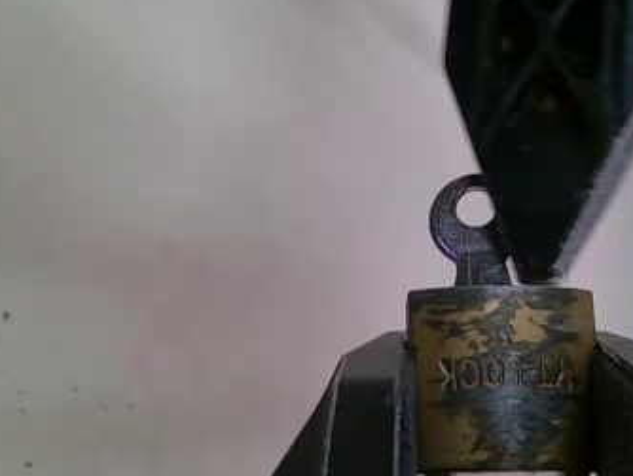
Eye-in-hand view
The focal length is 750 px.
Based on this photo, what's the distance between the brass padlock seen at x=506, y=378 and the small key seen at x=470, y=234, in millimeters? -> 21 millimeters
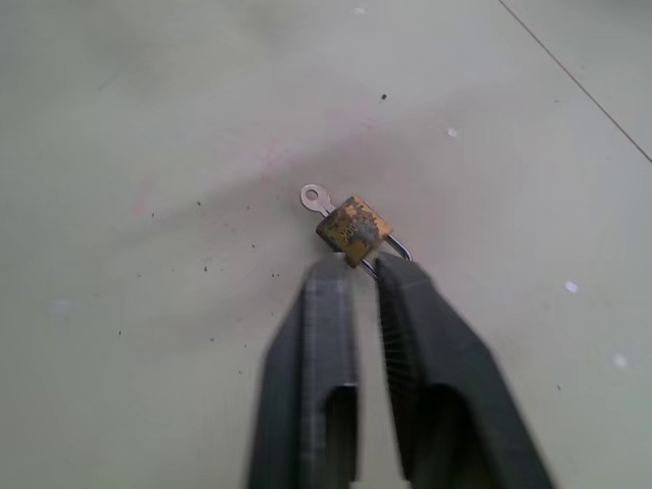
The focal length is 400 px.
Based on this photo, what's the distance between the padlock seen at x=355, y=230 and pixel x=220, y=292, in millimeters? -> 58 millimeters
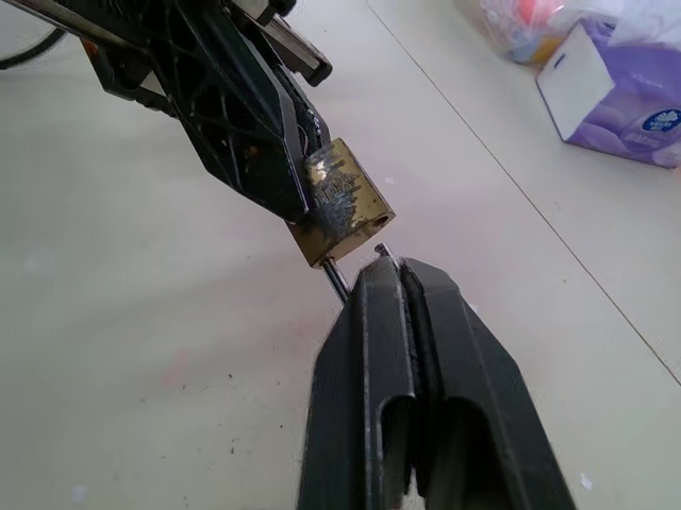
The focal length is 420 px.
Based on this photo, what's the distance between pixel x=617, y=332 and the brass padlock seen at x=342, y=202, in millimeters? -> 213 millimeters
